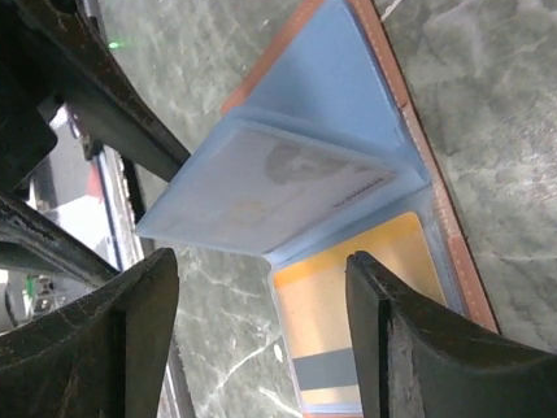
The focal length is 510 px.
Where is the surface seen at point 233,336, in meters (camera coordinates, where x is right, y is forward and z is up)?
(-0.025, 0.285, -0.071)

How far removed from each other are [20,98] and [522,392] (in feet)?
0.612

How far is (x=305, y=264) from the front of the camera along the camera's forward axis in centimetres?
20.1

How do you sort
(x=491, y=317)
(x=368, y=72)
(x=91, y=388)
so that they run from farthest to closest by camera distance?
(x=368, y=72) > (x=491, y=317) > (x=91, y=388)

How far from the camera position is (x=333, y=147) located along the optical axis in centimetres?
14.4

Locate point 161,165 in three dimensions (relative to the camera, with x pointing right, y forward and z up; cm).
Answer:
(-4.2, 18.2, 1.6)

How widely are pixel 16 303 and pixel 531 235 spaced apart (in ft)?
3.641

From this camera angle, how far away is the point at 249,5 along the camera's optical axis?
0.236 m

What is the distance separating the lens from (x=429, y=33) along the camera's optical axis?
0.151 metres

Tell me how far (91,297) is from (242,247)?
0.344 feet

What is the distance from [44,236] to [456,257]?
0.121 metres

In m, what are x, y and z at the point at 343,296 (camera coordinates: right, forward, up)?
(0.023, 0.183, -0.031)

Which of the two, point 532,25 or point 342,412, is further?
point 342,412

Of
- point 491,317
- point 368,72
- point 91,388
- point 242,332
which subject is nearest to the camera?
point 91,388

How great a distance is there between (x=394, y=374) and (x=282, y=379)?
0.162m

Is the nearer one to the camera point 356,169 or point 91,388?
point 91,388

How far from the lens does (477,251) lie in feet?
0.477

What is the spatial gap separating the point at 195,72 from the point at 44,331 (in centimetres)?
22.8

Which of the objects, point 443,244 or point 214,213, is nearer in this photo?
point 443,244

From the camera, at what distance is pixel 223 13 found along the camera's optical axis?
0.846 ft

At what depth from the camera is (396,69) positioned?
161 mm

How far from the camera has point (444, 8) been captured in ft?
0.476

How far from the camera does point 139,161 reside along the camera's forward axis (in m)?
0.192
